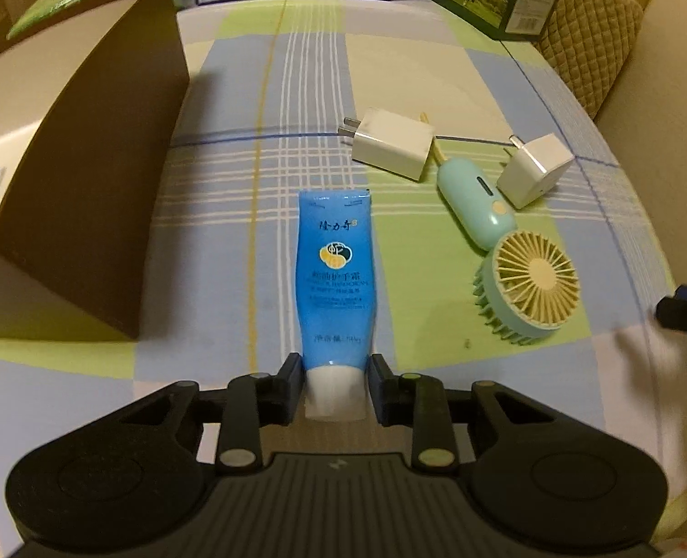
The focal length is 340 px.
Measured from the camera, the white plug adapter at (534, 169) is 0.195 metres away.
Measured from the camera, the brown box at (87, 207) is 0.114 metres away.
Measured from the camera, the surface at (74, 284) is 0.103 metres away.
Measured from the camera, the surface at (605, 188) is 0.264 metres away.
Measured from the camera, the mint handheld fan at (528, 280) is 0.169 metres away.
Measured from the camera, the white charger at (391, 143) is 0.212 metres away.
